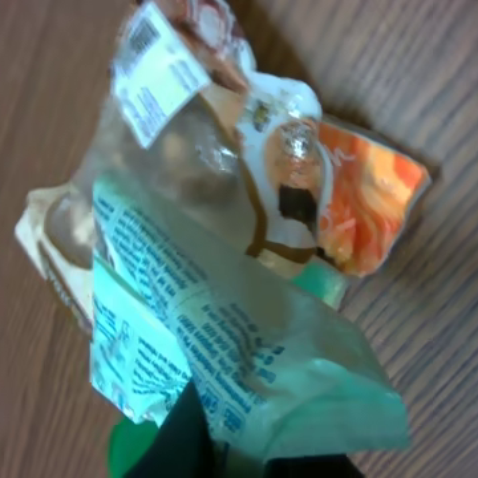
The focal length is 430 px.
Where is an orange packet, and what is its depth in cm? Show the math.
Pixel: (363, 198)
Edge pixels: (327, 254), (379, 143)
Apparent span = √((379 − 327)² + (254 − 143)²) = 123 px
True span ≈ 4.6 cm
Depth = focal length × true span / apparent span = 430 × 4.6 / 123 = 16.1 cm
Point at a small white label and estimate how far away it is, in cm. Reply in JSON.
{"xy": [156, 72], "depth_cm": 17.3}
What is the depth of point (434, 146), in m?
0.18
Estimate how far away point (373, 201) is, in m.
0.16
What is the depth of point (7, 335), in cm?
32.3
